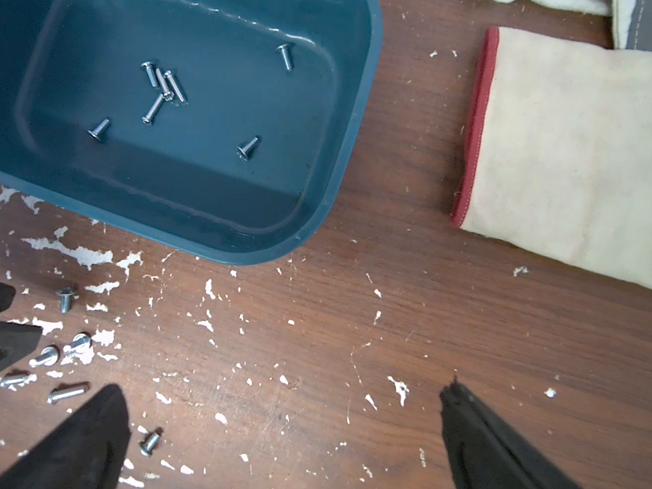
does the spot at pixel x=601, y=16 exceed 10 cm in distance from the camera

yes

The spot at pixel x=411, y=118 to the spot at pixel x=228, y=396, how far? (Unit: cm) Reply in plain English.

Looks like 21.5 cm.

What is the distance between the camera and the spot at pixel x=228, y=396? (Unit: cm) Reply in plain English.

About 22.1 cm from the camera.

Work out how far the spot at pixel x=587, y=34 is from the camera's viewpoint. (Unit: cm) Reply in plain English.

It's about 24.6 cm away.

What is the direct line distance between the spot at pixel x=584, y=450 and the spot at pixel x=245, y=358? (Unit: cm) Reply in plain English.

Roughly 21.8 cm in a straight line.

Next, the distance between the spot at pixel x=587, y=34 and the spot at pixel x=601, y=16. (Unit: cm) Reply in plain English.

It's about 1.5 cm.

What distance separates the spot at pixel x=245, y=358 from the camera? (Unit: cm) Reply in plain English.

Roughly 22.3 cm from the viewpoint.

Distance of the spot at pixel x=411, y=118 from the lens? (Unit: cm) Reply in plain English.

About 23.5 cm from the camera.

